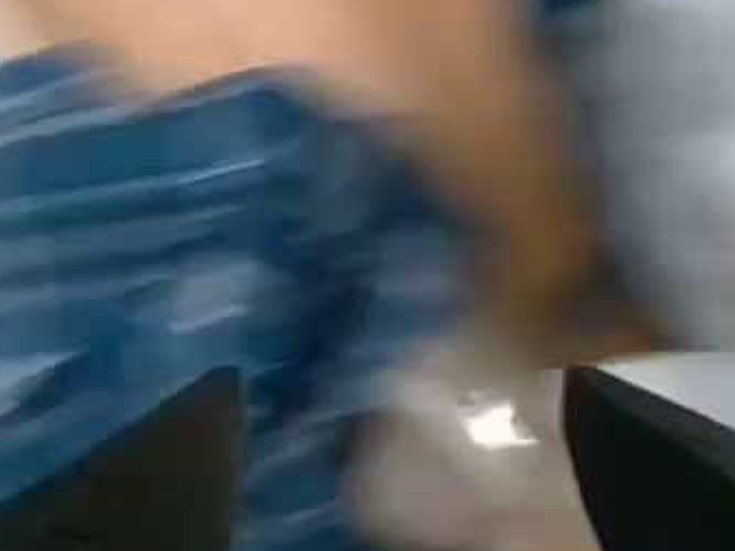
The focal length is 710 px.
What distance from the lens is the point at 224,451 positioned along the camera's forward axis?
0.089m

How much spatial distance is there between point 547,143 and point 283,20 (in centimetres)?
14.6

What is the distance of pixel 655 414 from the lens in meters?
0.088

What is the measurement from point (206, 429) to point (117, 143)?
0.703 feet

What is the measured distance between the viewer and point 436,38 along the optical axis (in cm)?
36.2

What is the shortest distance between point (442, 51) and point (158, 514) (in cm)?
33.0

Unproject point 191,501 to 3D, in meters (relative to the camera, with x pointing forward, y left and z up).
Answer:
(0.077, 0.019, -0.025)

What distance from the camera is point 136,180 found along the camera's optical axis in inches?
10.69

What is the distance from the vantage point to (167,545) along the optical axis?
71 mm

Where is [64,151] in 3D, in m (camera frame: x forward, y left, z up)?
(0.269, 0.117, 0.048)

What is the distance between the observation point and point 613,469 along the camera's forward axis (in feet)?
0.299

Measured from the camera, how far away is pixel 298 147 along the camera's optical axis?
0.295 m

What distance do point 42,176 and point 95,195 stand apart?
0.071 feet

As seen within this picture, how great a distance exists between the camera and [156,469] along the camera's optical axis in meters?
0.071

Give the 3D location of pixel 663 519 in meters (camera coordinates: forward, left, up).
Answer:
(0.080, -0.033, -0.027)

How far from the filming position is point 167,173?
10.74 inches
